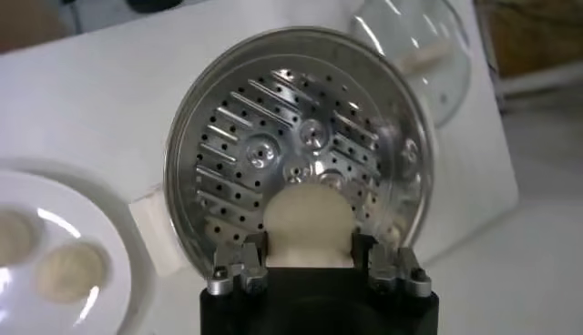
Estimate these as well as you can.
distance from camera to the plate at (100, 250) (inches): 17
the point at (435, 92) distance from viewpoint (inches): 23
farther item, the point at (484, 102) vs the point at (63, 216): point at (484, 102)
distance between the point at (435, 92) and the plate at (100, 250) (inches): 25
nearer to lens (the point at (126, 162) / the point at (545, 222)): point at (126, 162)
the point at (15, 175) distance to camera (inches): 15
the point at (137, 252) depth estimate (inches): 18
